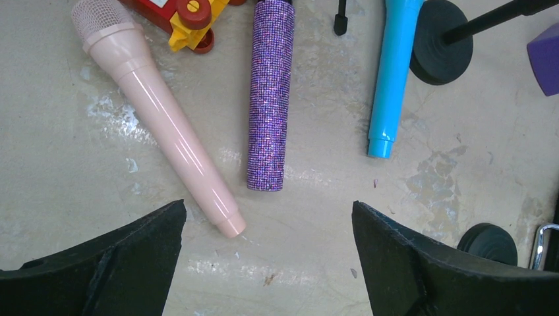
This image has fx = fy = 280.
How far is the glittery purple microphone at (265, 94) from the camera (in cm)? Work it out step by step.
Actual span ≈ 3.7 cm
Edge pixels: (250, 93), (288, 96)
Apparent span = √((288 - 250)² + (96 - 93)²) = 38 px
Depth = focal length · actual span / apparent span = 280 · 3.7 / 38 = 27.3 cm
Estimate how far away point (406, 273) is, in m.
0.086
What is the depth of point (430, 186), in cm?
38.0
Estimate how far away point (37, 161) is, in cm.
24.3
